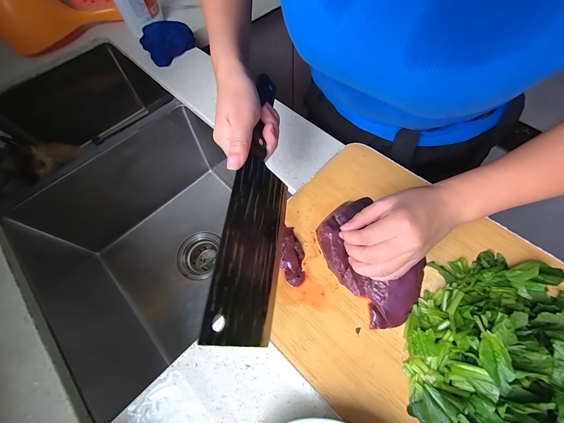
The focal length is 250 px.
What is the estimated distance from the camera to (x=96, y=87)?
0.752 meters

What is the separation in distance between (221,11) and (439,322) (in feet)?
1.282

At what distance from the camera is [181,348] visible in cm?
46.4

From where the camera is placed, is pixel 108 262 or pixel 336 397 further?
pixel 108 262

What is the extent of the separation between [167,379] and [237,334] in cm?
13.4

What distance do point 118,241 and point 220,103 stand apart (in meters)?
0.475

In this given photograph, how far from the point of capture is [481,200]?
9.87 inches

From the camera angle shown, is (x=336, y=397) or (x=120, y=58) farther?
(x=120, y=58)

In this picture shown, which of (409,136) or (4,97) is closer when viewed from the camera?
(409,136)

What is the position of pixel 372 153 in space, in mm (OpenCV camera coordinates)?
(137, -89, 377)

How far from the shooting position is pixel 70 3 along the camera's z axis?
0.651m

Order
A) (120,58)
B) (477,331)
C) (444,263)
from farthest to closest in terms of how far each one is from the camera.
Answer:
(120,58)
(444,263)
(477,331)

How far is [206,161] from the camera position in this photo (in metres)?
0.632

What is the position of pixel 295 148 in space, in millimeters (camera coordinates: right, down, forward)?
(23, -102, 403)

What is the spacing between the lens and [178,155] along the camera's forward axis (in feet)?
1.849

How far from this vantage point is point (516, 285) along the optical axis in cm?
26.1

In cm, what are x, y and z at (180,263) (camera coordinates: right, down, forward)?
(-22.7, 11.6, 55.0)

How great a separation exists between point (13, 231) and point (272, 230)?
43.4 cm

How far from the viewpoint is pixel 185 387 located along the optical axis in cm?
26.5

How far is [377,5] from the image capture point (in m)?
0.159

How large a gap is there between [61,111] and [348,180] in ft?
2.620

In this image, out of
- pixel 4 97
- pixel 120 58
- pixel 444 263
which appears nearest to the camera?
pixel 444 263

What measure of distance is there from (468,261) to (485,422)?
0.157 metres
